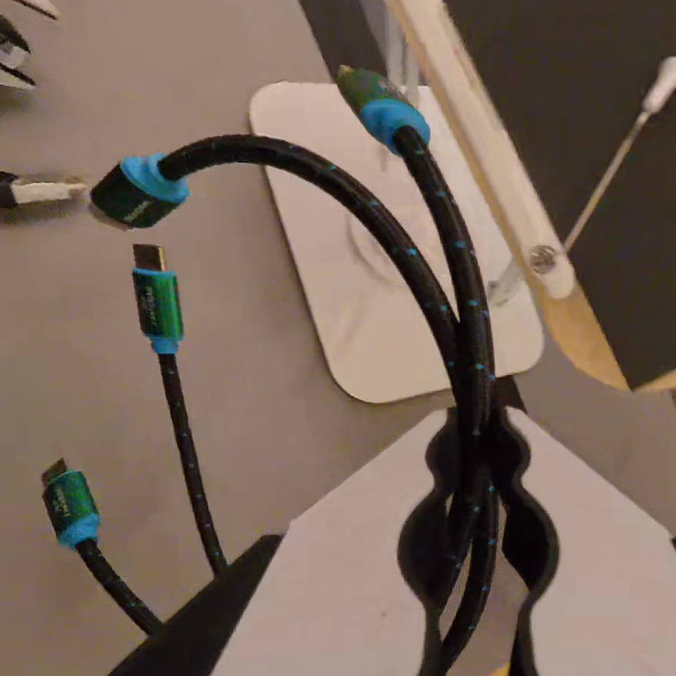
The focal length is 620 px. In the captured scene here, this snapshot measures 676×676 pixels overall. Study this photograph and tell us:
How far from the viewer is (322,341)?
42.1 centimetres

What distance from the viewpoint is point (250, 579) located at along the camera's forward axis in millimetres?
86

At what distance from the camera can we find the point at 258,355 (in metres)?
0.41

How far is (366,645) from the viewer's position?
0.233 feet

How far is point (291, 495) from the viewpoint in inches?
15.07

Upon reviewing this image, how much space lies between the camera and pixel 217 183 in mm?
450

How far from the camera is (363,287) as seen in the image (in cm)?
44.2

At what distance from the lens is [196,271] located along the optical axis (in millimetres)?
424

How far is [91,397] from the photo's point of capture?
0.38 meters
